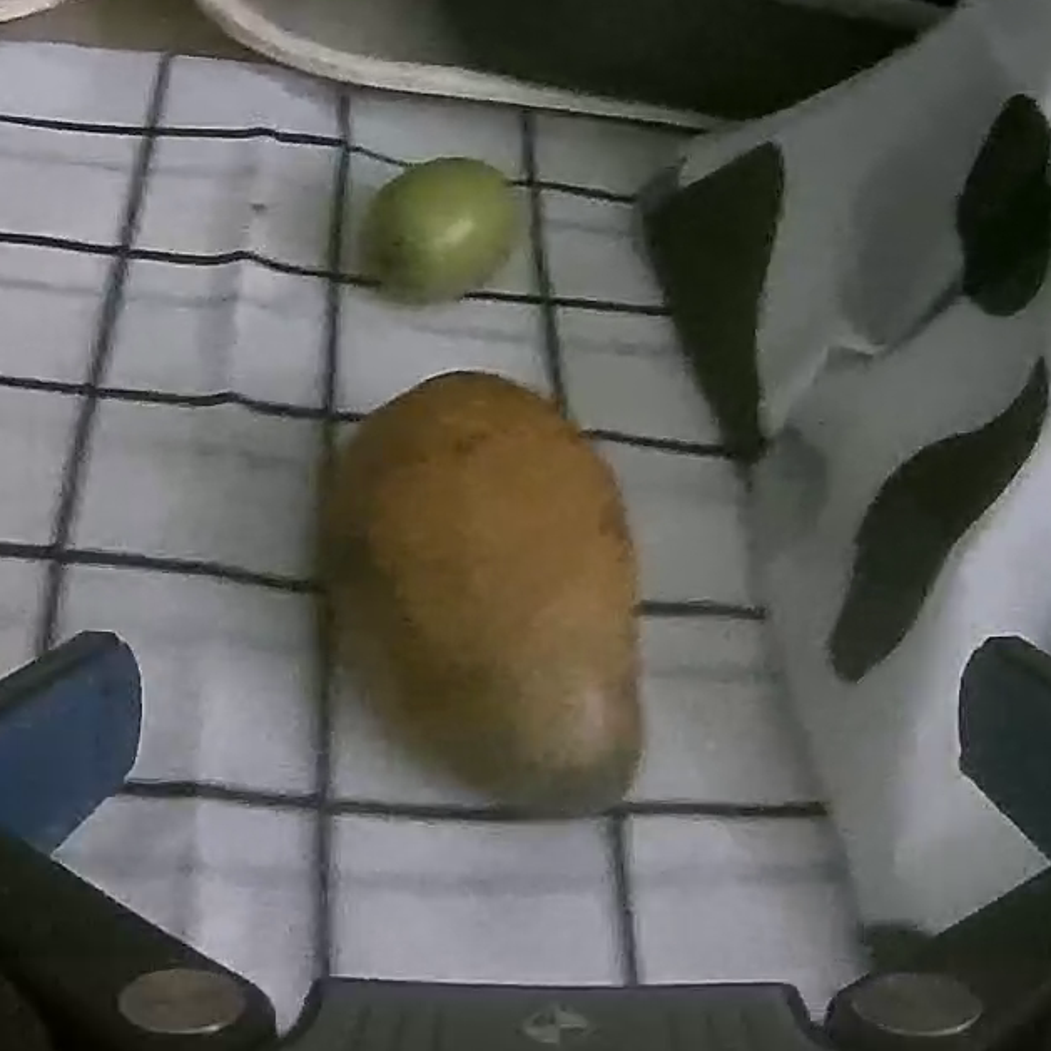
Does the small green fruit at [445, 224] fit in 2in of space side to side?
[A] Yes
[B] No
A
